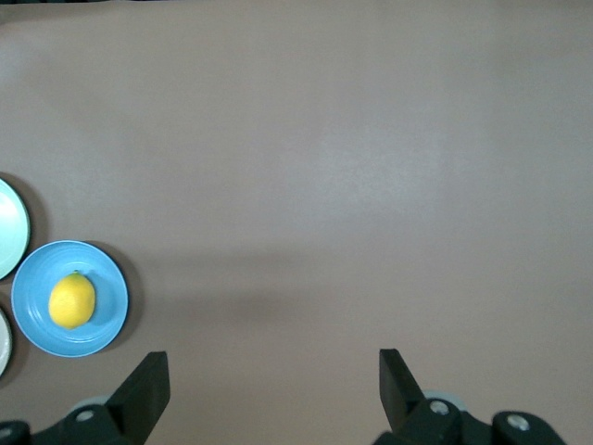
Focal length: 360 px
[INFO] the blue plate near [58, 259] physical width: 8 in
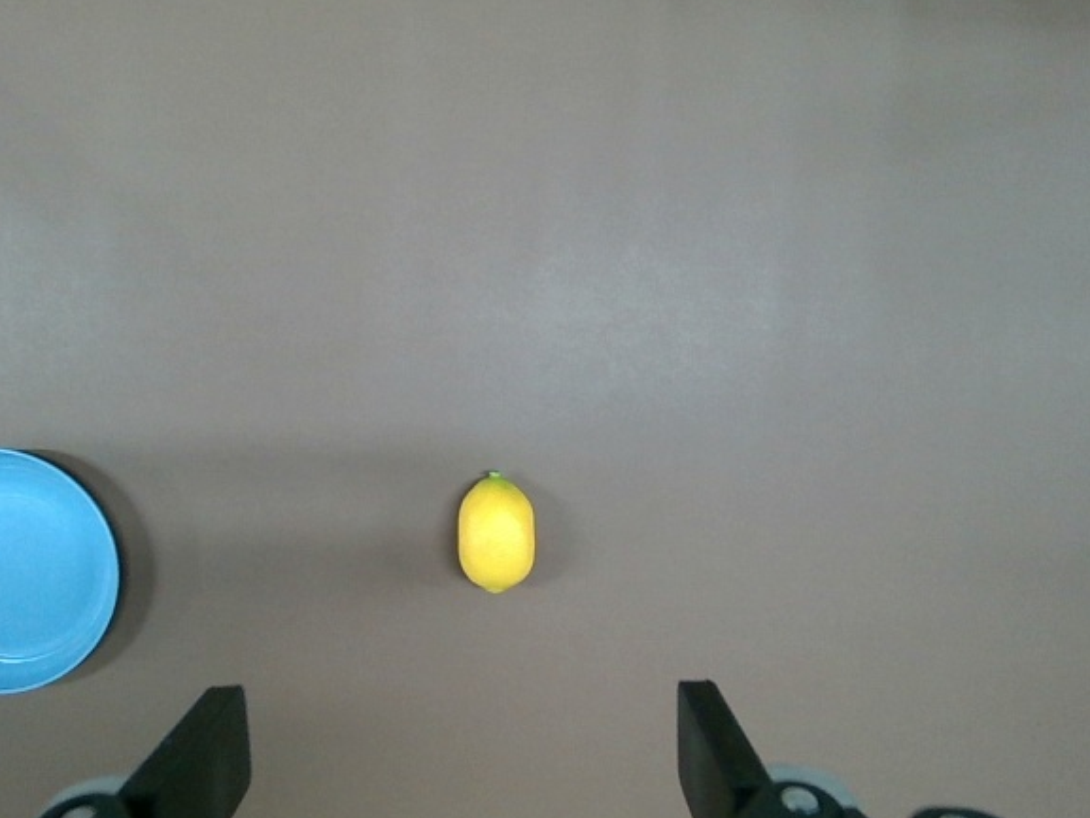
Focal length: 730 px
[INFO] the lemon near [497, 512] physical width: 2 in
